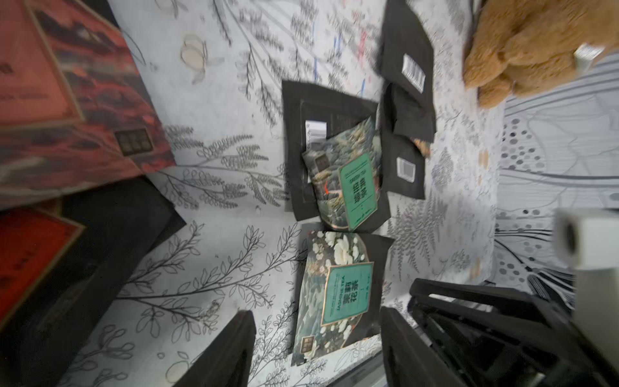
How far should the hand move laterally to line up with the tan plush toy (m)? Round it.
right: 0.27 metres
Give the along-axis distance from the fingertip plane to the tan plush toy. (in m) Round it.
approximately 0.26 metres
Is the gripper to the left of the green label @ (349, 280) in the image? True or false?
true
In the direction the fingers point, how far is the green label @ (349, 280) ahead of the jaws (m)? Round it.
approximately 0.05 metres
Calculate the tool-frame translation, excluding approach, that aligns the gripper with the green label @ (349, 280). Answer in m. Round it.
right: 0.03 metres and down: 0.04 metres
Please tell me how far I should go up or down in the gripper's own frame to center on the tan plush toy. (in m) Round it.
up: 0.13 metres
